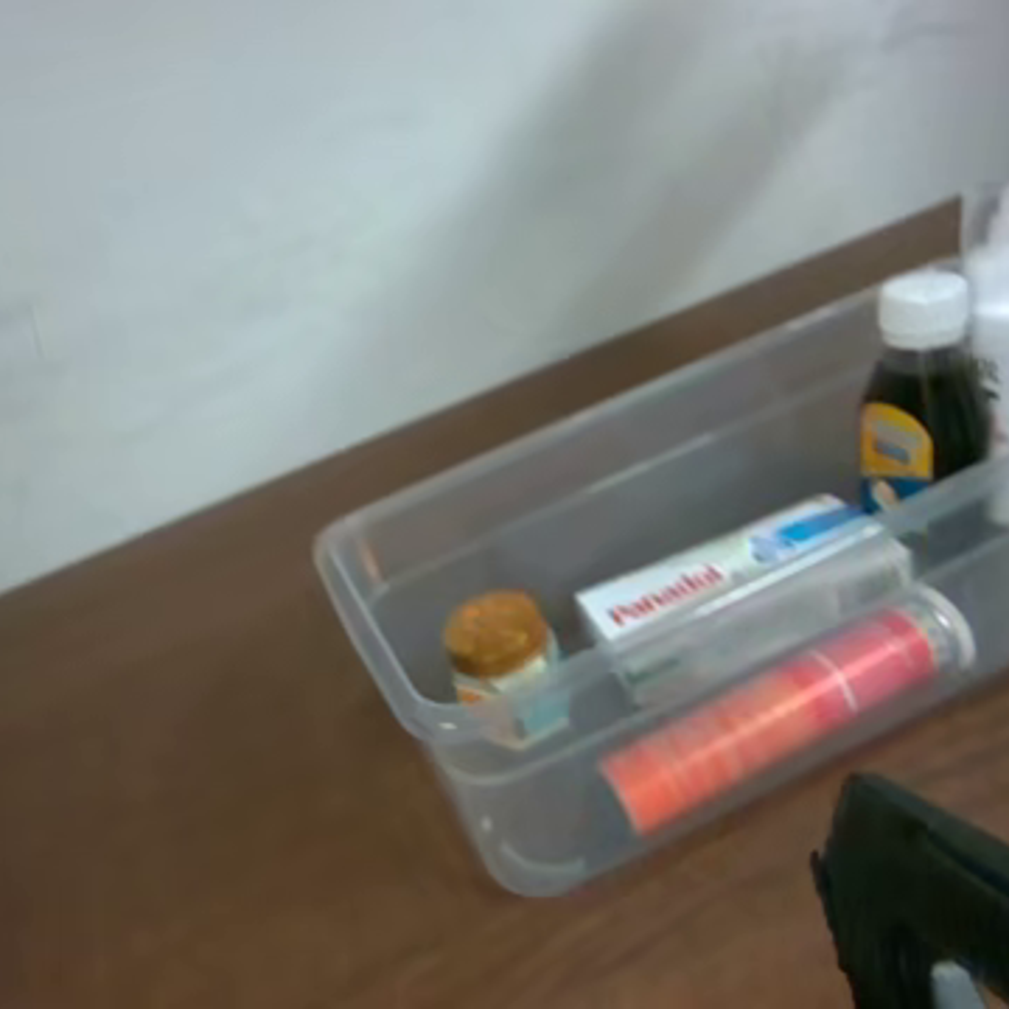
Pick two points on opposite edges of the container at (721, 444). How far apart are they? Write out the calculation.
Actual span ≈ 16.0 cm
Edge pixels: (749, 342), (922, 709)
Span in the image = √((922 - 749)² + (709 - 342)²) = 406 px
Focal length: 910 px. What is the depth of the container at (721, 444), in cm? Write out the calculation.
Depth = focal length × actual span / span in the image = 910 × 16.0 / 406 = 35.9 cm
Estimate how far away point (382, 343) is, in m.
0.632
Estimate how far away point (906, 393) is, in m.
0.364
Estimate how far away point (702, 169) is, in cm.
64.6
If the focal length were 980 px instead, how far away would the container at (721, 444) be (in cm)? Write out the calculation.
Depth = focal length × actual span / span in the image = 980 × 16.0 / 406 = 38.6 cm
